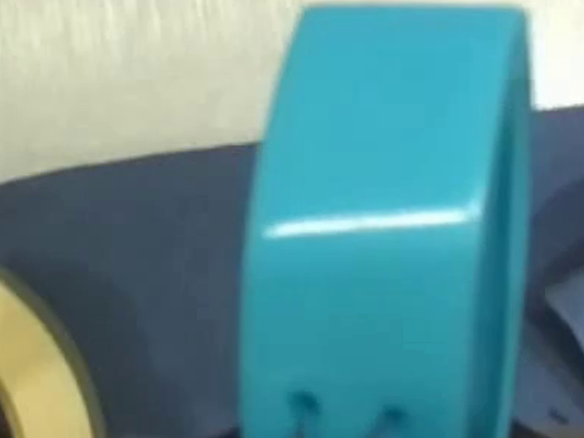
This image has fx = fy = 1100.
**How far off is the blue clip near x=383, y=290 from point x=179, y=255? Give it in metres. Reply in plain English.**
Going straight from point x=179, y=255 to the blue clip near x=383, y=290 covers 0.156m.

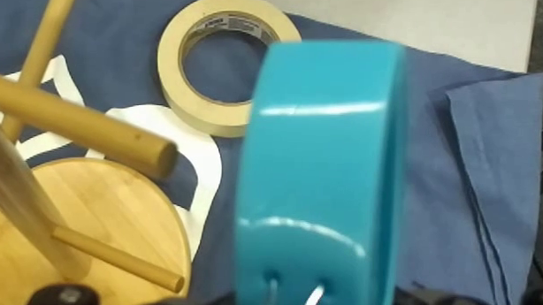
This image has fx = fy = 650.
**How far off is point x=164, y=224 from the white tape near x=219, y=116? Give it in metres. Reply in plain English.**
Going straight from the white tape near x=219, y=116 to point x=164, y=224 covers 0.090m.

